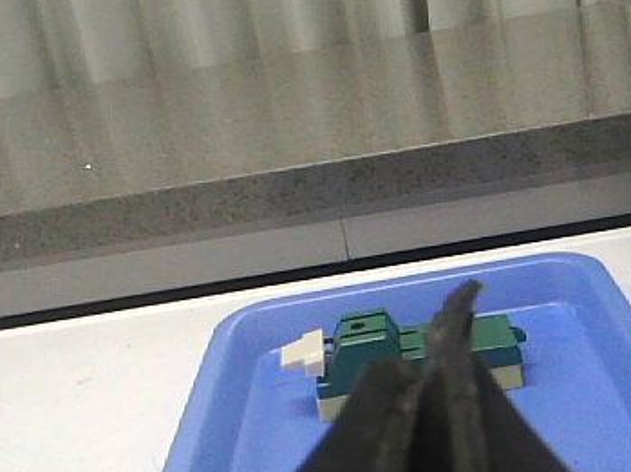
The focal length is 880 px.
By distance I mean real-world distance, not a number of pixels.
how far between the spot at pixel (89, 405) and the spot at pixel (35, 301)
Around 184 millimetres.
Estimate how far the spot at pixel (371, 210) lies from the spot at pixel (335, 223) in the physical scene.
Around 32 millimetres.
What's the distance to the spot at pixel (293, 165) from the camera position?
Around 710 millimetres.
What is the direct line distance between the spot at pixel (543, 127) and the spot at pixel (293, 165)?
Around 200 millimetres.
